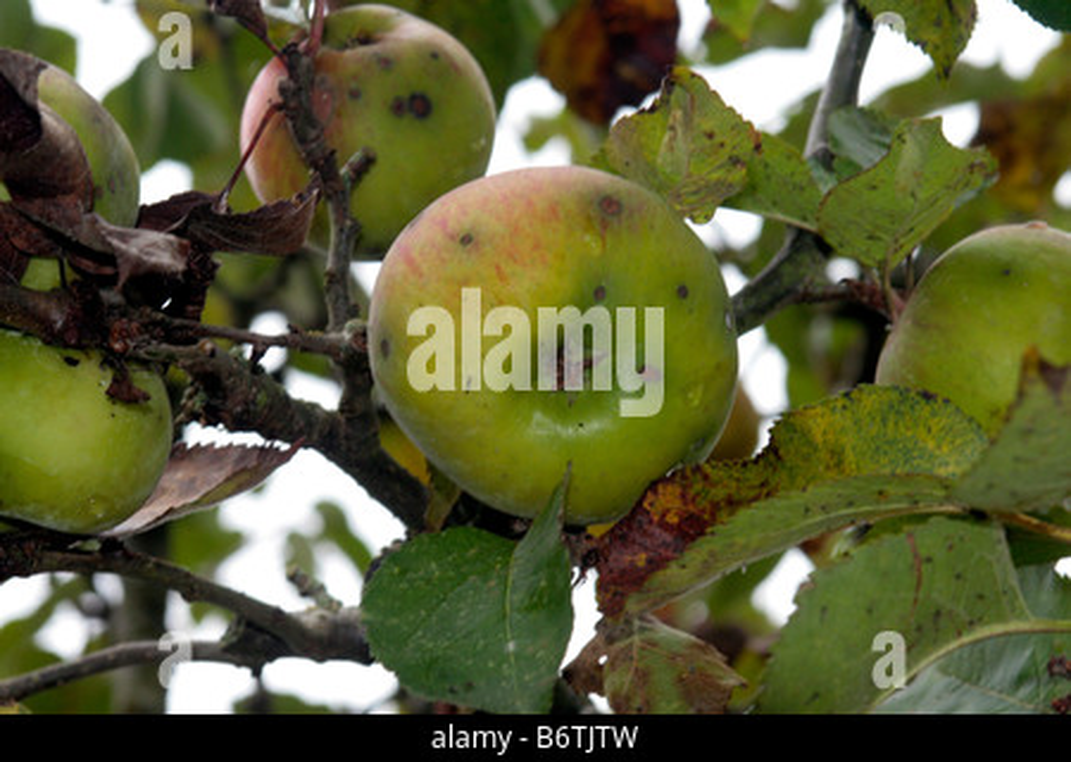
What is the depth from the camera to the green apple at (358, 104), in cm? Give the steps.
Edges: (260, 203), (461, 43)
Real span parallel to the image plane ≈ 5.9 cm
Span in pixels = √((461 - 260)² + (203 - 43)²) = 257 px
Focal length ≈ 2590 px
Distance = focal length × real span / span in pixels = 2590 × 5.9 / 257 = 59.5 cm
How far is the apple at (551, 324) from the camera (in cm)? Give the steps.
Edges: (368, 345), (737, 345)
Real span parallel to the image plane ≈ 7.2 cm
Span in pixels = 737 - 368 = 369 px
Distance = focal length × real span / span in pixels = 2590 × 7.2 / 369 = 50.5 cm
